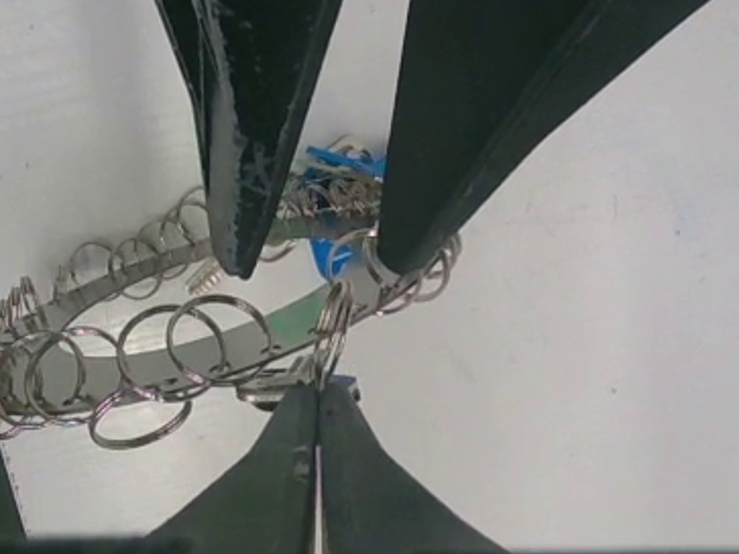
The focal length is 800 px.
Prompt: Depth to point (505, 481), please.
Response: 14.1 inches

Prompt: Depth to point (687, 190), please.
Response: 14.4 inches

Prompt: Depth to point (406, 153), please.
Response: 5.5 inches

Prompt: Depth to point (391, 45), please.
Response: 12.1 inches

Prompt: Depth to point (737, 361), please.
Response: 15.5 inches

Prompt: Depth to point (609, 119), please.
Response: 13.6 inches

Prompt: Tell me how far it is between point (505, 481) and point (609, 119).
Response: 6.5 inches

